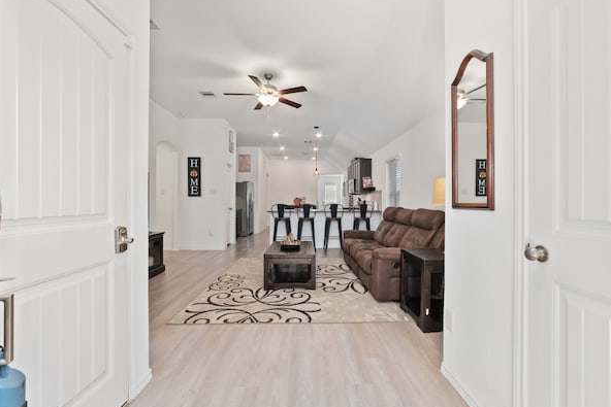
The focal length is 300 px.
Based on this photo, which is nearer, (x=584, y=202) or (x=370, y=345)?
(x=584, y=202)

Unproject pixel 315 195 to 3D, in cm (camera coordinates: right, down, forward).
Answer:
(42, -34, 1262)

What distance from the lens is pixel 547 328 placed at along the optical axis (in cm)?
113

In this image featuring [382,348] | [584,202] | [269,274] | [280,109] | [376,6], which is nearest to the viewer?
[584,202]

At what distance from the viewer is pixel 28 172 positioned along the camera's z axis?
3.54ft

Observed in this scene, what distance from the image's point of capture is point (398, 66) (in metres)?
3.81

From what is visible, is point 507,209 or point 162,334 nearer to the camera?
point 507,209

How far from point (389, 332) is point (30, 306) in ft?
7.67

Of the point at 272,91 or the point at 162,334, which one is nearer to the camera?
the point at 162,334

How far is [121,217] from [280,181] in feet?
35.9

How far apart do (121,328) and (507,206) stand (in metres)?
2.01

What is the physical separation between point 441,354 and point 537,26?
2053 mm

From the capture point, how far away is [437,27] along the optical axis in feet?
9.39

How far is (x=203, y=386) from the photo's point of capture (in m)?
1.82

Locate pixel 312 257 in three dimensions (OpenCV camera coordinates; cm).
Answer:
(8, 65, 366)

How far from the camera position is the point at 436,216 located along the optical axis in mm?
3445

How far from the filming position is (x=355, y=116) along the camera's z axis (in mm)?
6310

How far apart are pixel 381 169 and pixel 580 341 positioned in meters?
6.62

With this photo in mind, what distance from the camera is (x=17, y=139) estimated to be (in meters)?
1.04

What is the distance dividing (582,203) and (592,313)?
0.36m

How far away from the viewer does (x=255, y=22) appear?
3251mm

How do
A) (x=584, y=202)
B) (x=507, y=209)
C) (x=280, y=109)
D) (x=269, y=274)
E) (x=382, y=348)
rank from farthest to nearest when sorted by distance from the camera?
(x=280, y=109), (x=269, y=274), (x=382, y=348), (x=507, y=209), (x=584, y=202)

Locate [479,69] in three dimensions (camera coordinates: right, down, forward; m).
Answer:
(0.95, -0.73, 1.62)
